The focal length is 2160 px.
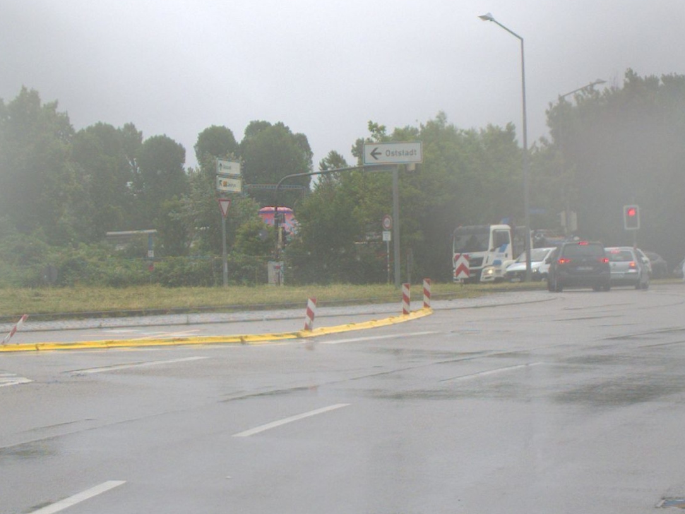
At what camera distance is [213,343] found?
2875cm

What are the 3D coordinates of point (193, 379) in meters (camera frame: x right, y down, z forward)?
(-1.55, 1.26, 22.48)

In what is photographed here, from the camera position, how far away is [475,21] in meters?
45.5

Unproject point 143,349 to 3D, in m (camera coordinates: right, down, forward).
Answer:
(-2.56, 1.18, 27.83)

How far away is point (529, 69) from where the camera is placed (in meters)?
45.5

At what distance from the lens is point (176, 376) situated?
23.3 meters

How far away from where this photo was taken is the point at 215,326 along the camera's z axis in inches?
1275

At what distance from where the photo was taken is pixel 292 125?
45737 mm

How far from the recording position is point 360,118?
150 ft

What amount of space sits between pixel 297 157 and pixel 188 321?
1280 centimetres

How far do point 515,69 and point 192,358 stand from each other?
21.4 metres

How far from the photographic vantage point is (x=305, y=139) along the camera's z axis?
45.7 metres

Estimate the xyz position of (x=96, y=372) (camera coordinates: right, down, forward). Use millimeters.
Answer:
(-2636, 1235, 23164)

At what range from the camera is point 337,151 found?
151 feet
